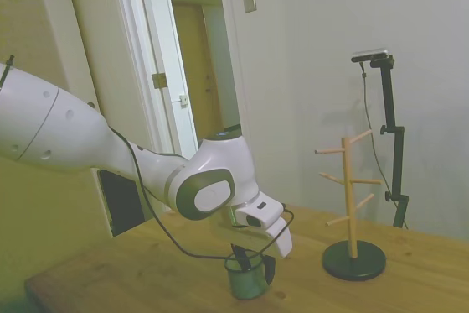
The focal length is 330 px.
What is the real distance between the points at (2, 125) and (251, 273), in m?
0.559
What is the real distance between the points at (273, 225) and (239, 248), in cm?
14.7
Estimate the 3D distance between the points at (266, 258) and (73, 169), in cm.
40.5
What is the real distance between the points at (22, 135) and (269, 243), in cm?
43.8
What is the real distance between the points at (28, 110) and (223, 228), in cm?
43.8
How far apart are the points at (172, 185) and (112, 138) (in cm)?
12.2
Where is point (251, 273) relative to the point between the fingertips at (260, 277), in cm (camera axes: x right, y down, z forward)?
-2.1, -0.5, 1.3
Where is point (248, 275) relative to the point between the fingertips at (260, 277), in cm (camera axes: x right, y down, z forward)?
-2.9, -0.1, 0.8
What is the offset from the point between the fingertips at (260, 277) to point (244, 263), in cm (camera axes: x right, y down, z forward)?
-3.8, -3.4, -0.4
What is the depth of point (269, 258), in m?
0.683
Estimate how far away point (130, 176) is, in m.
0.594
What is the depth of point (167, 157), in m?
0.640
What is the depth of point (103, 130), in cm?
45.6
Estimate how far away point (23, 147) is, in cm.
38.9
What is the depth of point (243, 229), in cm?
67.5
